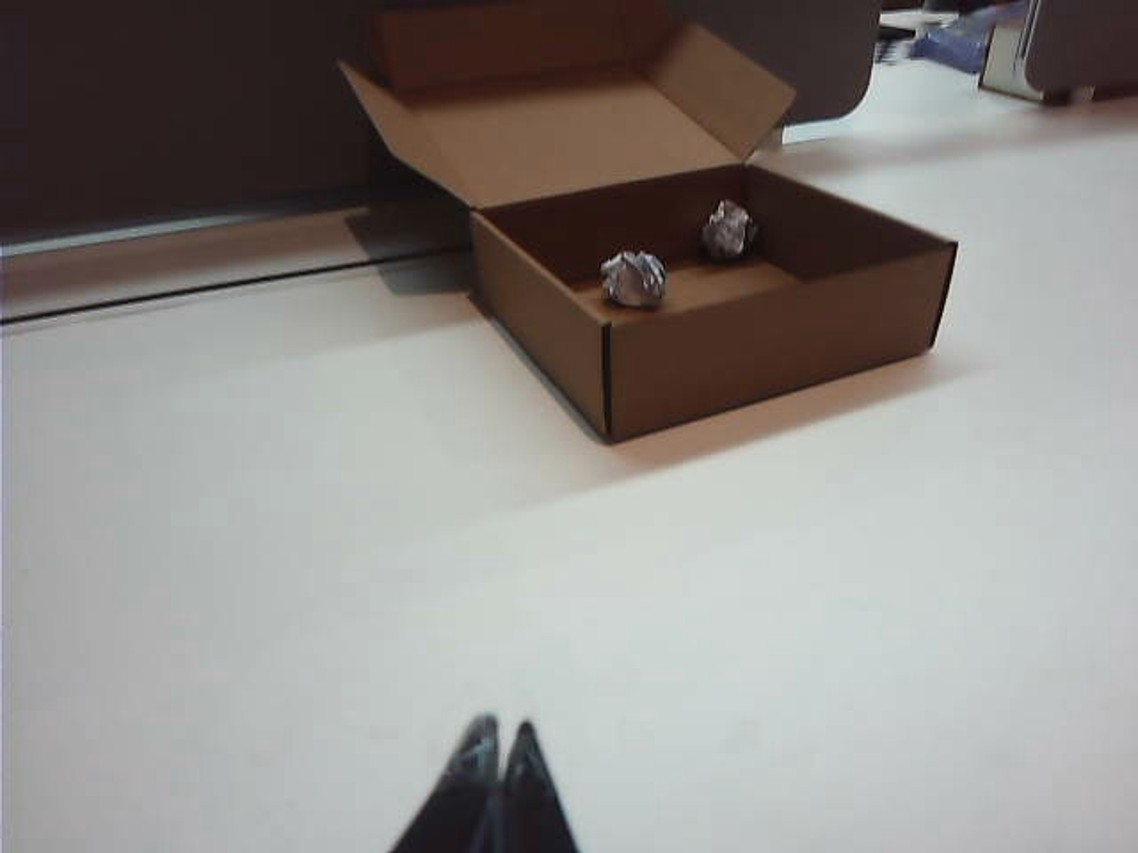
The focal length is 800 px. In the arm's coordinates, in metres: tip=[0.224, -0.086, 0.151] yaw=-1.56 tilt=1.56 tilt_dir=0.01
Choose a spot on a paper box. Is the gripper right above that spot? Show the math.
Paper box: at (765, 347)
Going straight down, the gripper lands: below the picture
Gap right in the picture ≈ 0.091 m
Gap up in the picture ≈ 0.303 m
Picture right, in the arm's axes = (cos(yaw), sin(yaw)) = (cos(-1.56), sin(-1.56)) = (0.011, -1.000)
Picture up, in the arm's axes = (-sin(yaw), cos(yaw)) = (1.000, 0.011)
Move = gap right × picture right + gap up × picture up = 0.091 × (0.011, -1.000) + 0.303 × (1.000, 0.011) = (0.304, -0.088) m
New position = tip + move = (0.224, -0.086) + (0.304, -0.088) = (0.528, -0.174) m
Length of the move = √(0.304² + (-0.088)²) = 0.316 m
Lined up (within 0.02 m)? 0.316 ≥ 0.02, so no
